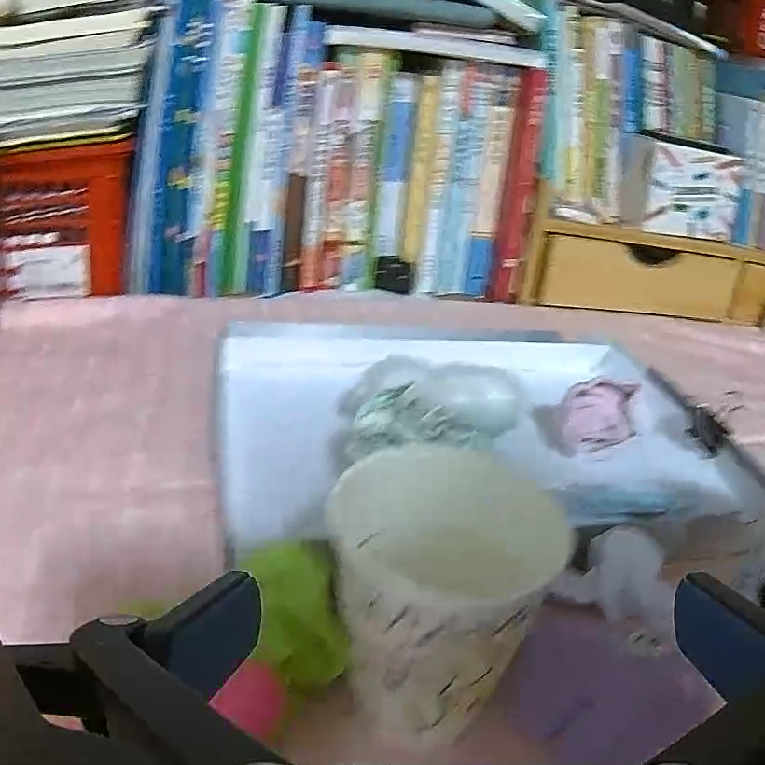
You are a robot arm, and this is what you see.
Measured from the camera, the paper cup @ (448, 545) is 9 in away.
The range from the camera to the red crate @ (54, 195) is 18 in.
